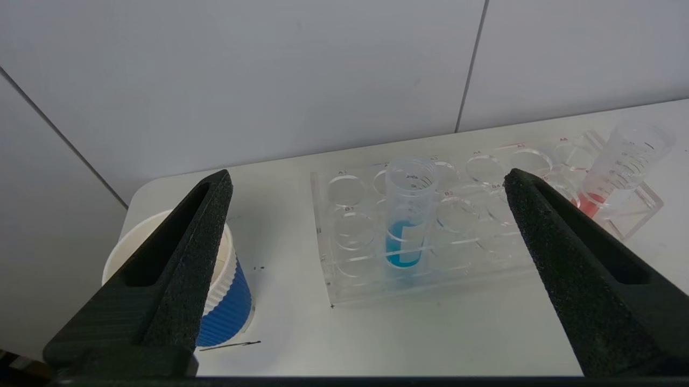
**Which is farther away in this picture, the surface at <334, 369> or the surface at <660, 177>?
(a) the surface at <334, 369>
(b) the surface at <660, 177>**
b

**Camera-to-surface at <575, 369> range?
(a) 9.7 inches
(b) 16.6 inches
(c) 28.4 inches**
a

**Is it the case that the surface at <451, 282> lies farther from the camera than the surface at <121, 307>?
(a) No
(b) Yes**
b

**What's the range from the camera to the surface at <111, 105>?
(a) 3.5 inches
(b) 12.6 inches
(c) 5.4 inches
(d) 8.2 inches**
b

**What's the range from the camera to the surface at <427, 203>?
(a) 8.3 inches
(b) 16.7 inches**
a

